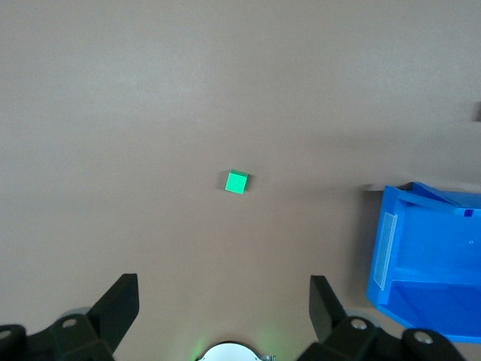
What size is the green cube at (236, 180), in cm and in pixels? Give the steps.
True span ≈ 4.0 cm
Endpoints: (234, 191), (239, 171)
Apparent span = √((239 − 234)² + (191 − 171)²) = 21 px
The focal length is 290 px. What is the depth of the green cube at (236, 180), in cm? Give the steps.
Depth = focal length × true span / apparent span = 290 × 4.0 / 21 = 55.2 cm
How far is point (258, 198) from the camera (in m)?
0.596
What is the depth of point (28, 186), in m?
0.618
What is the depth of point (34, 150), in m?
0.598
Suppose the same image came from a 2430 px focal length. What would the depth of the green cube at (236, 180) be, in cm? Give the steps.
Depth = focal length × true span / apparent span = 2430 × 4.0 / 21 = 462.9 cm
